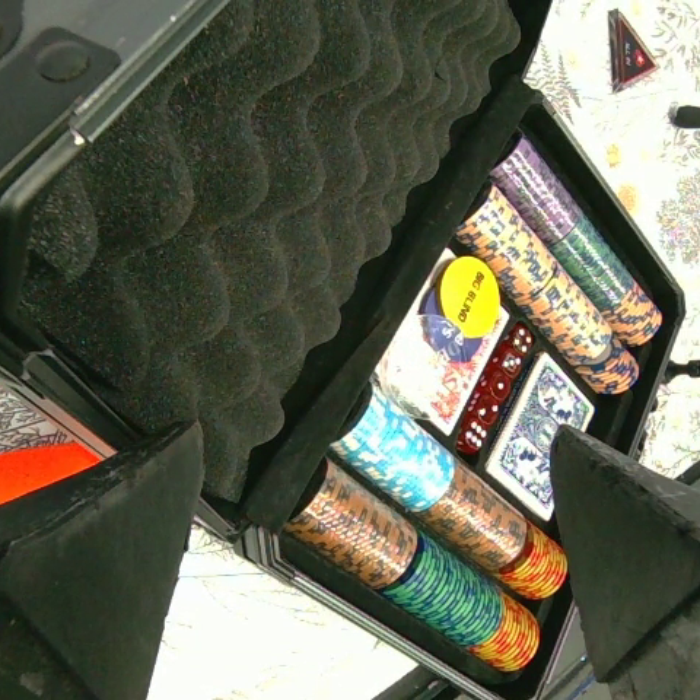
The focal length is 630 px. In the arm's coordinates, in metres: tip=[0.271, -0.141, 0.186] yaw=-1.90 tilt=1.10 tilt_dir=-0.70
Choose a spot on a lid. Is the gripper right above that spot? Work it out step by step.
Lid: at (239, 219)
Going straight down, the gripper lands at: (222, 431)
Gap right in the picture ≈ -0.013 m (as if seen from straight overhead; perspective puts the point's pixel right of the landing spot)
Gap up in the picture ≈ 0.064 m
Picture right, in the arm's axes = (cos(yaw), sin(yaw)) = (cos(-1.90), sin(-1.90)) = (-0.323, -0.946)
Picture up, in the arm's axes = (-sin(yaw), cos(yaw)) = (0.946, -0.323)
Move = gap right · picture right + gap up · picture up = -0.013 · (-0.323, -0.946) + 0.064 · (0.946, -0.323) = (0.065, -0.008) m
Target = tip + move = (0.271, -0.141) + (0.065, -0.008) = (0.336, -0.149) m
Distance to move = √(0.065² + (-0.008)²) = 0.065 m
Lined up (within 0.02 m)? 0.065 ≥ 0.02, so no
